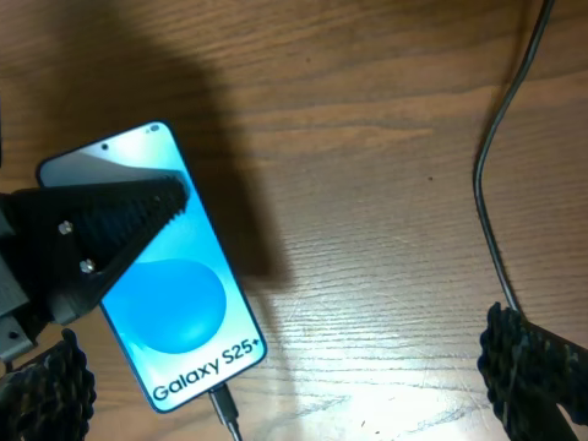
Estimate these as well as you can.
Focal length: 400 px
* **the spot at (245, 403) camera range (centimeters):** 31.2
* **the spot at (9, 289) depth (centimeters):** 15.5
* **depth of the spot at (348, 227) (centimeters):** 27.5
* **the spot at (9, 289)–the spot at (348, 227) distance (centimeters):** 19.6
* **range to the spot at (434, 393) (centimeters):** 28.1
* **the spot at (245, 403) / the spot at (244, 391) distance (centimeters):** 1.1
